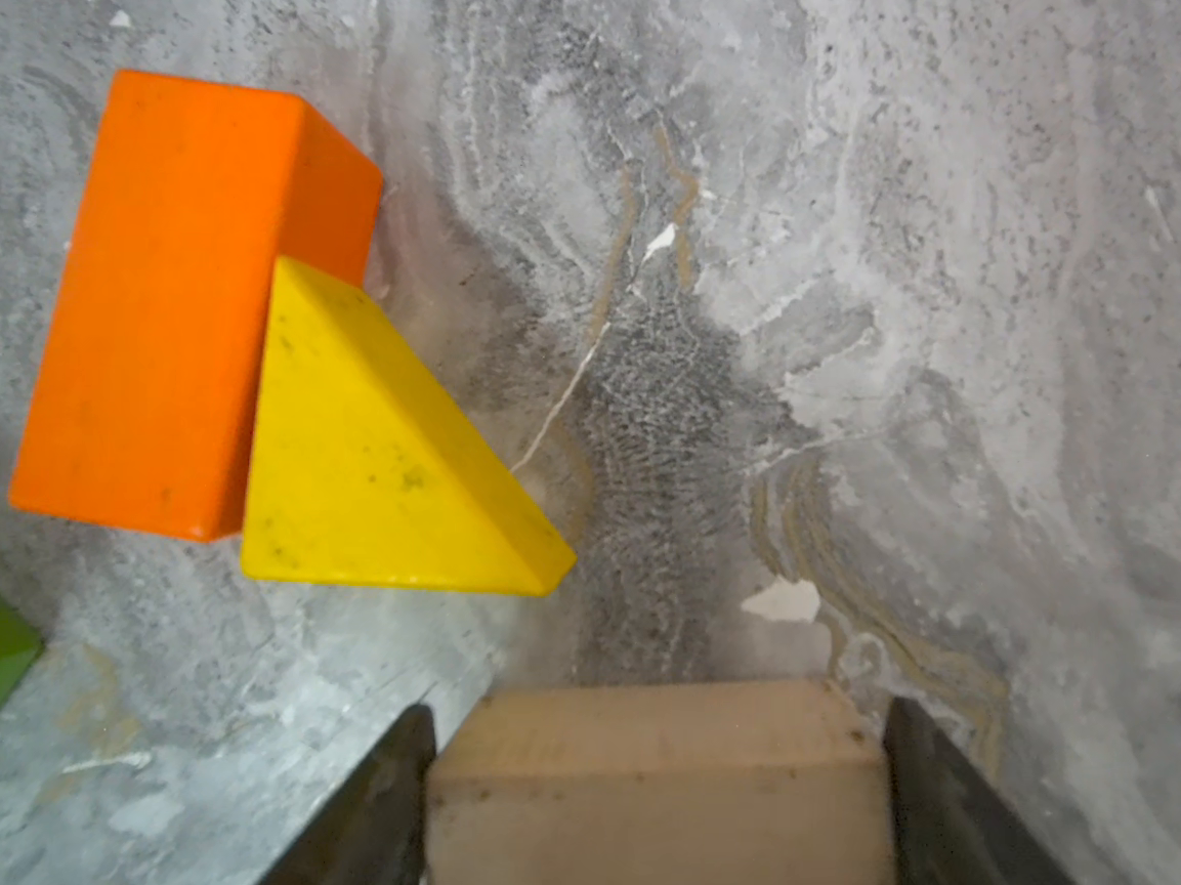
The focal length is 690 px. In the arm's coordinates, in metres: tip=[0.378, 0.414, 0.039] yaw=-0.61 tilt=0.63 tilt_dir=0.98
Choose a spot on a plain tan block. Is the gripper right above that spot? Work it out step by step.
Plain tan block: at (656, 818)
Where the gripper would land: (669, 744)
Gap right in the image ≈ -0.001 m
Gap up in the image ≈ -0.002 m
Image right, in the arm's axes = (cos(yaw), sin(yaw)) = (cos(-0.61), sin(-0.61)) = (0.820, -0.573)
Image up, in the arm's axes = (-sin(yaw), cos(yaw)) = (0.573, 0.820)
Move = gap right · image right + gap up · image up = -0.001 · (0.820, -0.573) + (-0.002) · (0.573, 0.820) = (-0.002, -0.001) m
Goal = tip + move = (0.378, 0.414) + (-0.002, -0.001) = (0.376, 0.413) m
Distance to move = √((-0.002)² + (-0.001)²) = 0.002 m
Lined up (within 0.02 m)? 0.002 < 0.02, so yes
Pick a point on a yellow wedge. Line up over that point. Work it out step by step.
Yellow wedge: at (369, 450)
Where the gripper would land: (669, 744)
Gap right in the image ≈ -0.040 m
Gap up in the image ≈ 0.037 m
Image right, in the arm's axes = (cos(yaw), sin(yaw)) = (cos(-0.61), sin(-0.61)) = (0.820, -0.573)
Image up, in the arm's axes = (-sin(yaw), cos(yaw)) = (0.573, 0.820)
Move = gap right · image right + gap up · image up = -0.040 · (0.820, -0.573) + 0.037 · (0.573, 0.820) = (-0.012, 0.053) m
Goal = tip + move = (0.378, 0.414) + (-0.012, 0.053) = (0.366, 0.467) m
Distance to move = √((-0.012)² + 0.053²) = 0.054 m
Lined up to begin with (within 0.02 m)? 0.054 ≥ 0.02, so no
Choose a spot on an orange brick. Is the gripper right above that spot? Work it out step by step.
Orange brick: at (169, 311)
Where the gripper would land: (669, 744)
Gap right in the image ≈ -0.069 m
Gap up in the image ≈ 0.055 m
Image right, in the arm's axes = (cos(yaw), sin(yaw)) = (cos(-0.61), sin(-0.61)) = (0.820, -0.573)
Image up, in the arm's axes = (-sin(yaw), cos(yaw)) = (0.573, 0.820)
Move = gap right · image right + gap up · image up = -0.069 · (0.820, -0.573) + 0.055 · (0.573, 0.820) = (-0.025, 0.085) m
Goal = tip + move = (0.378, 0.414) + (-0.025, 0.085) = (0.353, 0.499) m
Distance to move = √((-0.025)² + 0.085²) = 0.089 m
Lined up (within 0.02 m)? 0.089 ≥ 0.02, so no
